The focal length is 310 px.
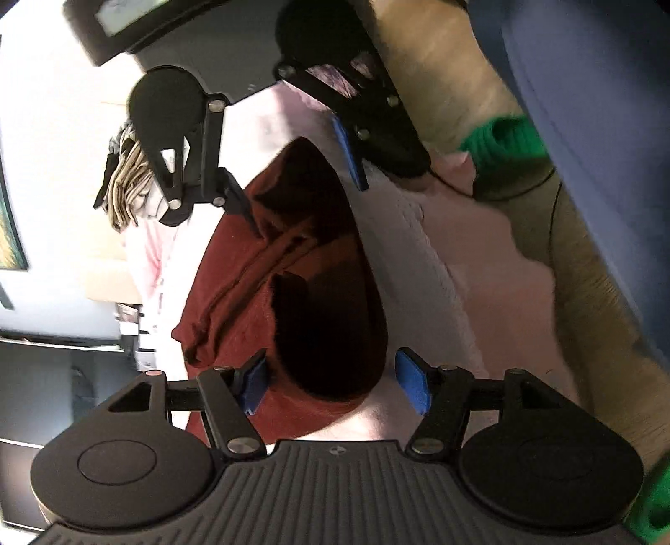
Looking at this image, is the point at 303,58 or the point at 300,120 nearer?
the point at 303,58

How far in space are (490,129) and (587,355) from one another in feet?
1.449

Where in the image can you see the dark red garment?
[251, 268]

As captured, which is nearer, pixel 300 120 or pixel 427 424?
pixel 427 424

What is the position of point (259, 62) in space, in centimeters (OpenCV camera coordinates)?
(-3.5, -9.8, 11.3)

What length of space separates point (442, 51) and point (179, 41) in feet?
2.801

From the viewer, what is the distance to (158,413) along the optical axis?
65 millimetres

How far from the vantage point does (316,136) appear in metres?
0.264

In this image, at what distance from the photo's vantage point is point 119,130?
38.9cm

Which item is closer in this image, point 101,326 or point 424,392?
point 424,392

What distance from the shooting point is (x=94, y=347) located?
2095mm

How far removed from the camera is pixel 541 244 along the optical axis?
489mm

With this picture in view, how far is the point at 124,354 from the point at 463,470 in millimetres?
2928

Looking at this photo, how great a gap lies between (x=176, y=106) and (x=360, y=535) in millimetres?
164

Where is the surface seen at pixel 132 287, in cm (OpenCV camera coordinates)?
(-126.1, 4.7, 163.2)

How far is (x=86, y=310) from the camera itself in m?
1.814

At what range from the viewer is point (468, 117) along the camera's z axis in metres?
0.606

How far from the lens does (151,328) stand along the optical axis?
143.9 cm

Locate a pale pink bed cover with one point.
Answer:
[418,260]
